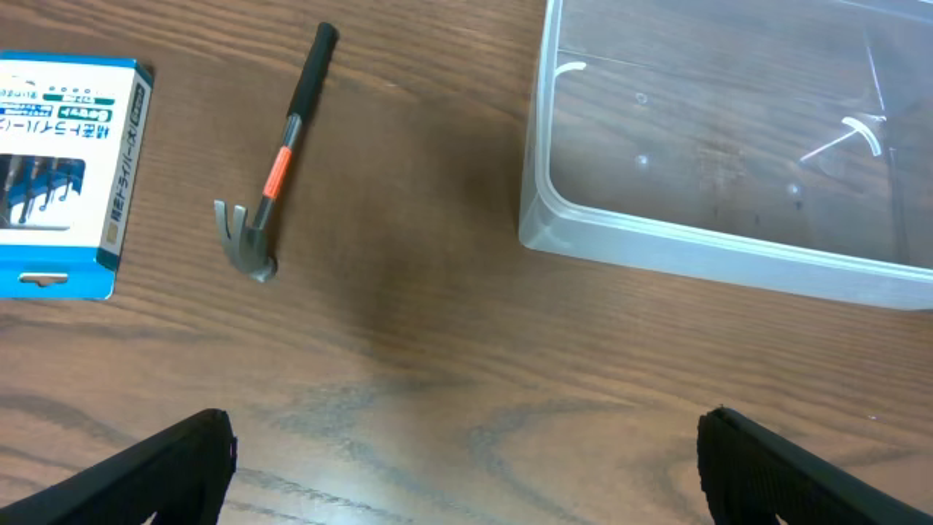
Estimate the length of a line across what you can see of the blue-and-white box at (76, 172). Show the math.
Real size ≈ 15.0 cm
Edges: (76, 56), (76, 298)
Size in pixels = 298 - 56 = 242 px
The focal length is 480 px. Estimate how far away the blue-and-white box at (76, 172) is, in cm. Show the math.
Depth = focal length * real size / size in pixels = 480 * 15.0 / 242 = 29.8 cm
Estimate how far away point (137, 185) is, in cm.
29.7
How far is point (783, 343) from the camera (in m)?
0.321
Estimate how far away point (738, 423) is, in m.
0.083
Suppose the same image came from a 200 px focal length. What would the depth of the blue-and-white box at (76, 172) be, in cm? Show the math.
Depth = focal length * real size / size in pixels = 200 * 15.0 / 242 = 12.4 cm
